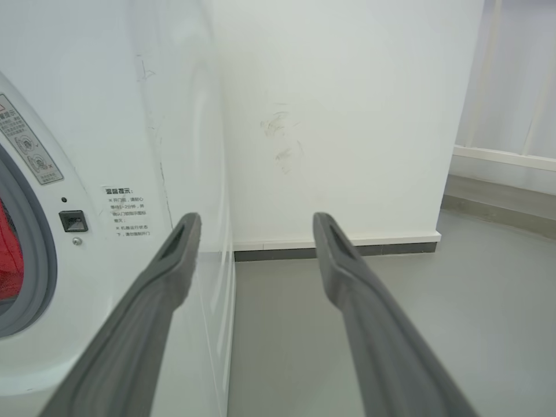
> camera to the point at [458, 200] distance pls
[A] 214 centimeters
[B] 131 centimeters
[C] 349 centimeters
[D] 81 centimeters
B
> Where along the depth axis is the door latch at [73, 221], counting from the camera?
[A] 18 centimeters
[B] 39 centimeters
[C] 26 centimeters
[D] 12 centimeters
C
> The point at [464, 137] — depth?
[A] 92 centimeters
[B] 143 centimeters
B
